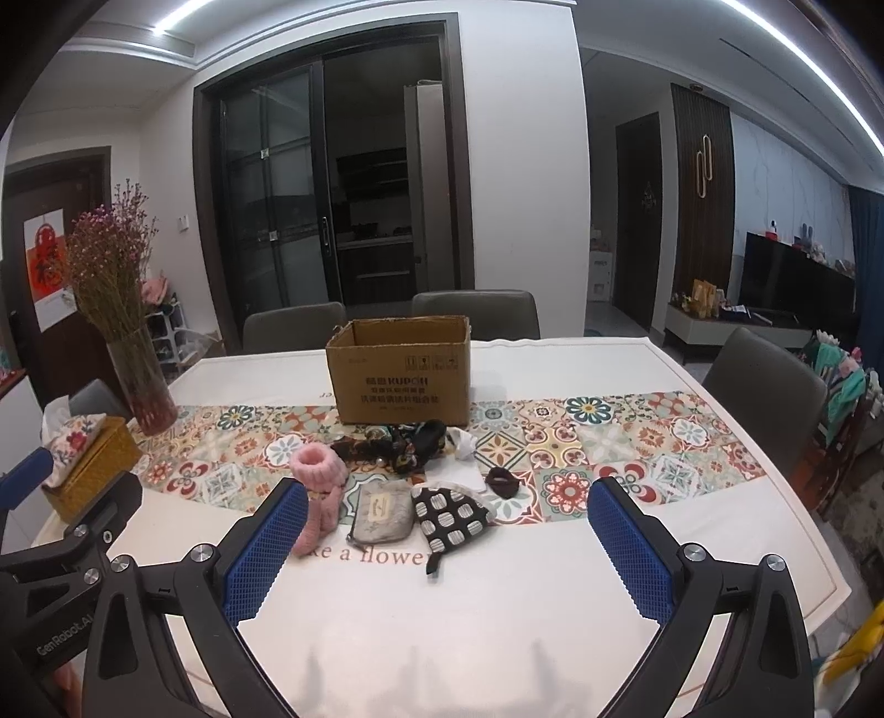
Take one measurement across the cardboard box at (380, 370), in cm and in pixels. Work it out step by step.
Actual span ≈ 23.1 cm
Edge pixels: (329, 370), (469, 370)
Apparent span = 469 - 329 = 140 px
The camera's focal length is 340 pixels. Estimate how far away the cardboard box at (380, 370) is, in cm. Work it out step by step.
Depth = focal length * actual span / apparent span = 340 * 23.1 / 140 = 56.1 cm
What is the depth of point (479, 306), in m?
0.957
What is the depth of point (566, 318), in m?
1.709
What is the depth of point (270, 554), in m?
0.079
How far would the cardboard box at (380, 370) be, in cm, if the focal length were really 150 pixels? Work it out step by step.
Depth = focal length * actual span / apparent span = 150 * 23.1 / 140 = 24.8 cm
